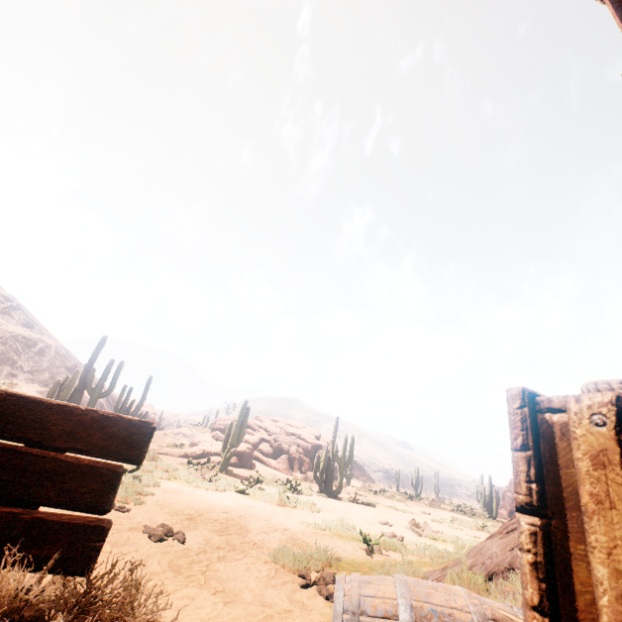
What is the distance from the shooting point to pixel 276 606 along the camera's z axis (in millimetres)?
2913

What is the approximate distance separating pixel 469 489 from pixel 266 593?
7994 centimetres

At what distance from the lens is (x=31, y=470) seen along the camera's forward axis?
1344 millimetres

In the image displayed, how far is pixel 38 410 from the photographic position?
1.42m

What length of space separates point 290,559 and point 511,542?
280 cm

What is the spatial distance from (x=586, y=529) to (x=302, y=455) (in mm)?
28491

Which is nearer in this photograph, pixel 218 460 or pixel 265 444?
pixel 218 460

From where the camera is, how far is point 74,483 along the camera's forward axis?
137 centimetres

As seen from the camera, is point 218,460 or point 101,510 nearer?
point 101,510

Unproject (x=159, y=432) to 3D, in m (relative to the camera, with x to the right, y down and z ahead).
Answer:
(-13.66, 10.95, 28.72)

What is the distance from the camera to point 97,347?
61.3 feet

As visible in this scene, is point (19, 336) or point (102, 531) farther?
point (19, 336)

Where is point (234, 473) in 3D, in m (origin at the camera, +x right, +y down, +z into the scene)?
(-3.91, 8.28, 16.16)

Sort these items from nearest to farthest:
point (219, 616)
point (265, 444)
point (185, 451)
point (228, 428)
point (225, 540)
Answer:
point (219, 616)
point (225, 540)
point (228, 428)
point (185, 451)
point (265, 444)

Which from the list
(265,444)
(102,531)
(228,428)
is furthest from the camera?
(265,444)

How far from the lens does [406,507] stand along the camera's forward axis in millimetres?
18728

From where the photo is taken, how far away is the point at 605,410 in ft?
2.14

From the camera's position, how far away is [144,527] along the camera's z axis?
179 inches

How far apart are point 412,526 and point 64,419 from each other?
10401 mm

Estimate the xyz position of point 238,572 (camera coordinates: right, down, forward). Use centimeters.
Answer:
(-84, 301, 365)

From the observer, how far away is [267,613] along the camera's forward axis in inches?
105

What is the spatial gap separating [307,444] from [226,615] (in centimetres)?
2649

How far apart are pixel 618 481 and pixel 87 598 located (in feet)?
5.28
